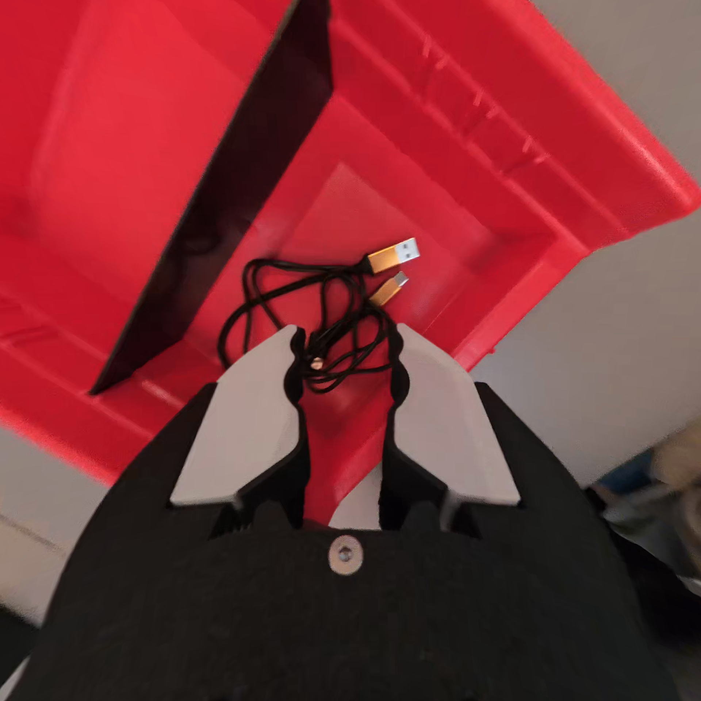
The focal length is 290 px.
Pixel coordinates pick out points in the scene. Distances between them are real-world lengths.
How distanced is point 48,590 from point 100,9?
0.528 m

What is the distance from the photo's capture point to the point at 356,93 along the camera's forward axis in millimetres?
149

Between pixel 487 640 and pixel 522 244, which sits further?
pixel 522 244

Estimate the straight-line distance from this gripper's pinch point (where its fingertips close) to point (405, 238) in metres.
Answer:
0.082

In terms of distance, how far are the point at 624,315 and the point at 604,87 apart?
6.61 inches

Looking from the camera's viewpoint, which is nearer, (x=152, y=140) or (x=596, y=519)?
(x=596, y=519)

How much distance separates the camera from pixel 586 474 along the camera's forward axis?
234 millimetres

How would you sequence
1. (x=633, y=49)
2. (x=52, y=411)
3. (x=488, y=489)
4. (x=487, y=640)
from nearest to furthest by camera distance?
(x=487, y=640), (x=488, y=489), (x=52, y=411), (x=633, y=49)

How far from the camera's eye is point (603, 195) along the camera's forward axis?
0.338ft

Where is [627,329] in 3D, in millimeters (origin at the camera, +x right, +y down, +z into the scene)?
(184, -14, 196)

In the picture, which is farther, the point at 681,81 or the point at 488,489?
the point at 681,81

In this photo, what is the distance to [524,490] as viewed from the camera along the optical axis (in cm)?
6.3

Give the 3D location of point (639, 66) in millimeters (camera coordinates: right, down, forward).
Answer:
(151, -148, 154)

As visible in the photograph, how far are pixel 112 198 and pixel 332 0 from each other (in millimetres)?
170

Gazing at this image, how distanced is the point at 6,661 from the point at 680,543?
2.444 ft

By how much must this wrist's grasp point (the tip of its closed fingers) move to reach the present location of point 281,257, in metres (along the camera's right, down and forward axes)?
(-0.043, -0.051, 0.049)

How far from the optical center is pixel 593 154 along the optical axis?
3.61 inches

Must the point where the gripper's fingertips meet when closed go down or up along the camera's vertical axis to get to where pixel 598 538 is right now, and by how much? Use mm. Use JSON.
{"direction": "down", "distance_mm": 45}

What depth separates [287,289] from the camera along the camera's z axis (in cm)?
19.4

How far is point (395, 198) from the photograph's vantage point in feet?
0.585

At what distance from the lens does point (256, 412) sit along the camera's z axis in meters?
0.081

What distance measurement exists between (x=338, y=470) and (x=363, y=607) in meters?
0.148

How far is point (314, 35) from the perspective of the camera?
0.375 ft

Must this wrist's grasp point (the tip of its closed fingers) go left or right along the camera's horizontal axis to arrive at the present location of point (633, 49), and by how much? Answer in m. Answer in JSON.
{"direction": "right", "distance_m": 0.148}

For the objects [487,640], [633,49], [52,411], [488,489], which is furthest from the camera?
[633,49]

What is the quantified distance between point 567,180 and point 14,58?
268mm

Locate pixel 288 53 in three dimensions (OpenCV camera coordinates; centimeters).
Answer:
(-2.3, -10.9, 10.8)
